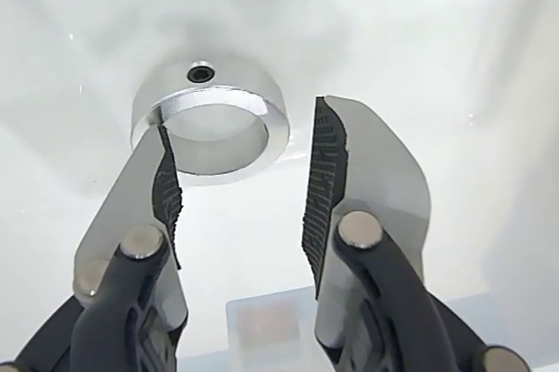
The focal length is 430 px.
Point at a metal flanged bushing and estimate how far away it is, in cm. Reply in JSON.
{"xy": [231, 137], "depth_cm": 14.9}
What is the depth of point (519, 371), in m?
0.069
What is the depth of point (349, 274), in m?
0.079
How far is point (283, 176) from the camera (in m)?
0.177
